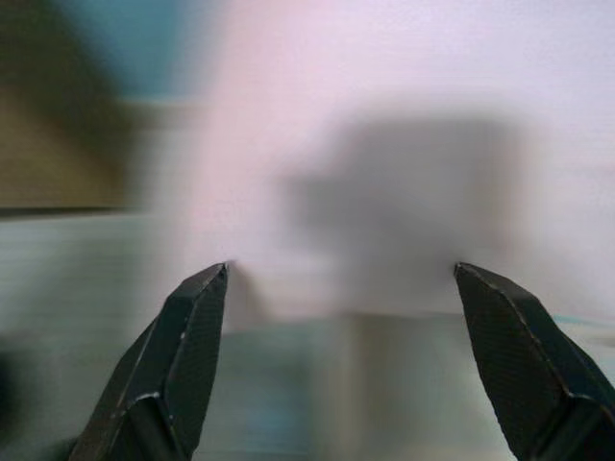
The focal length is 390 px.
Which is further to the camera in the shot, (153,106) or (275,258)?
(153,106)

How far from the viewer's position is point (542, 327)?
0.248 ft

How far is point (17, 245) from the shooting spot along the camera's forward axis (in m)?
0.866

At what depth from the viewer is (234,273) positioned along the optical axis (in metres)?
0.108

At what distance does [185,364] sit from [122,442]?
15 millimetres

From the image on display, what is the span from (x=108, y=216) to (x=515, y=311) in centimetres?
91.4

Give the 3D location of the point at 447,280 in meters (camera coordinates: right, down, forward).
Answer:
(0.037, 0.015, 0.103)

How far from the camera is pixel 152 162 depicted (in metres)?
0.869

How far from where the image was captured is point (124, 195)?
2.825 feet

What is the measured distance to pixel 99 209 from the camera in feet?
2.829

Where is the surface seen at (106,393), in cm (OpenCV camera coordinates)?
(-3.5, 2.9, 6.8)

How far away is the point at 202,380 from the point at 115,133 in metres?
0.895

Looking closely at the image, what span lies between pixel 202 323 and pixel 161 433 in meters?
0.022

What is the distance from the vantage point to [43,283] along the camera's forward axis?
835mm

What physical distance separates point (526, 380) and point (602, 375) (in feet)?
0.040

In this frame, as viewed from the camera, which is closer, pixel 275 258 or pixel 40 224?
pixel 275 258

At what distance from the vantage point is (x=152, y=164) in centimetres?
86.8

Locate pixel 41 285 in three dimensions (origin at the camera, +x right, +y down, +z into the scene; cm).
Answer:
(-56.5, 13.1, 83.4)

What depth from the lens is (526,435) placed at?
73 mm

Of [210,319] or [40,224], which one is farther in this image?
[40,224]

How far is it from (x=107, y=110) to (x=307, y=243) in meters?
0.861
